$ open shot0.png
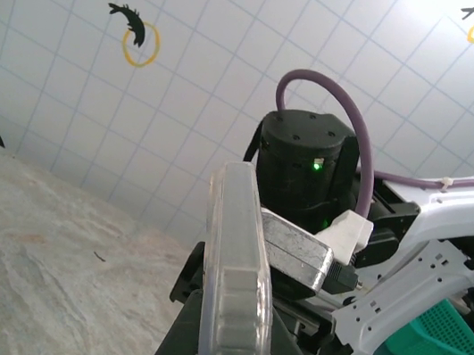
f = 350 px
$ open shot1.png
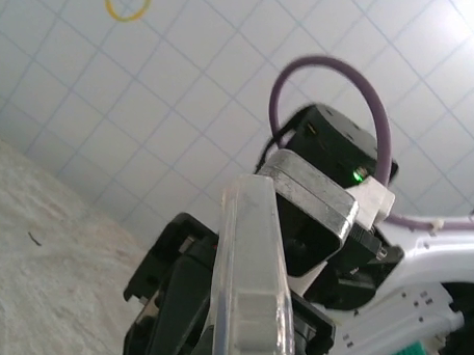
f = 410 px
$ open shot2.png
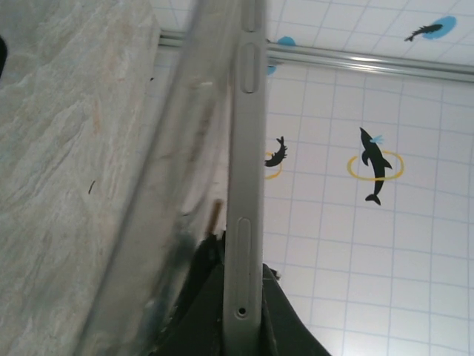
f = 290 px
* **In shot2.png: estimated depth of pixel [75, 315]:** 47.7 cm
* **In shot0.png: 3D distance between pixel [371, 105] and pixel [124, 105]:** 48.5 cm
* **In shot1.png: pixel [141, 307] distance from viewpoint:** 59.1 cm
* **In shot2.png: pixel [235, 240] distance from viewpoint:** 6.9 cm
